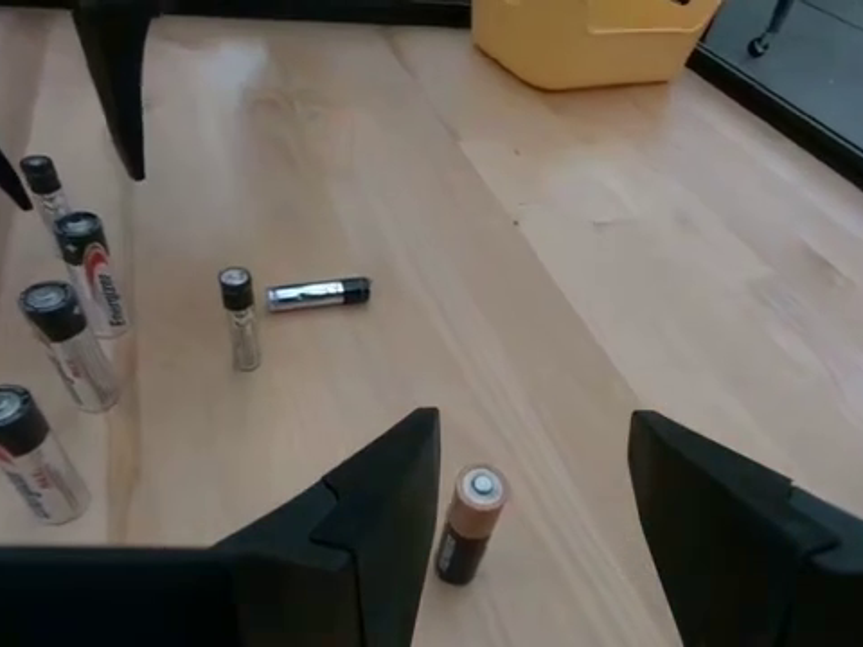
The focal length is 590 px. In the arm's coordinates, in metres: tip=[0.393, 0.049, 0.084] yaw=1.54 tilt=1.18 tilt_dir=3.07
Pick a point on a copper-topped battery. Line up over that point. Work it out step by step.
Copper-topped battery: at (466, 522)
Where the gripper would land: (483, 619)
Offset right in the image ≈ -0.008 m
Offset up in the image ≈ 0.010 m
Image right, in the arm's axes = (cos(yaw), sin(yaw)) = (cos(1.54), sin(1.54)) = (0.031, 1.000)
Image up, in the arm's axes = (-sin(yaw), cos(yaw)) = (-1.000, 0.031)
Move = offset right × image right + offset up × image up = -0.008 × (0.031, 1.000) + 0.010 × (-1.000, 0.031) = (-0.010, -0.008) m
New position = tip + move = (0.393, 0.049) + (-0.010, -0.008) = (0.383, 0.041) m
Length of the move = √((-0.010)² + (-0.008)²) = 0.013 m
Lined up before the move (within 0.02 m)? 0.013 < 0.02, so yes
